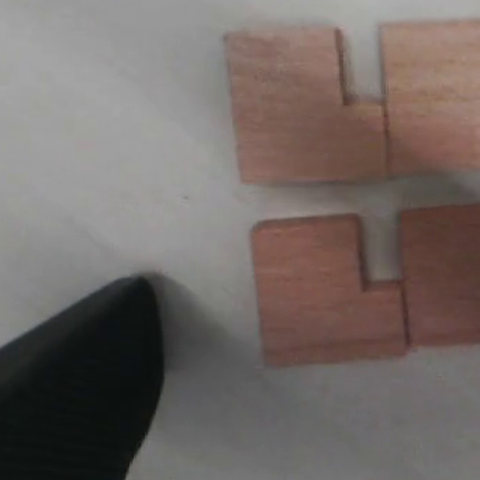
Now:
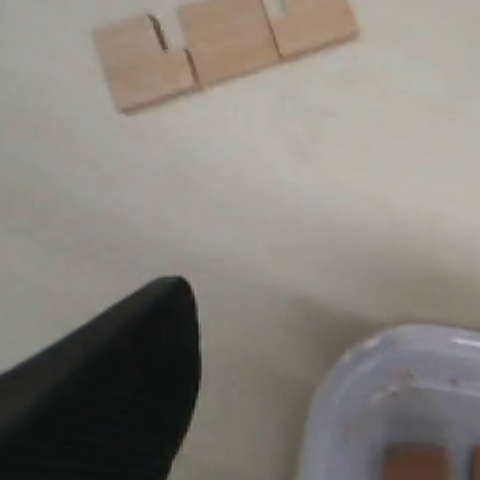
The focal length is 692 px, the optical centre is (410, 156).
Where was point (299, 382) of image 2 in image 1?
out of view
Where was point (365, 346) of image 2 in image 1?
out of view
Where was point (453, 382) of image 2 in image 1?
out of view
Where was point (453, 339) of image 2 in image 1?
out of view
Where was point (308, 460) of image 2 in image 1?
out of view
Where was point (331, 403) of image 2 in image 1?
out of view
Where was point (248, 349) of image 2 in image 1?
out of view
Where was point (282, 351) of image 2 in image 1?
out of view
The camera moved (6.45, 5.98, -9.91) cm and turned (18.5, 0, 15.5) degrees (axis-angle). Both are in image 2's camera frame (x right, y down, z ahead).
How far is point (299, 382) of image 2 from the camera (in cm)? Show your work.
In image 1: out of view, so can't triangulate
Estimated depth ≈ 20.0 cm
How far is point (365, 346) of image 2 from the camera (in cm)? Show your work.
In image 1: out of view, so can't triangulate
Estimated depth ≈ 19.6 cm
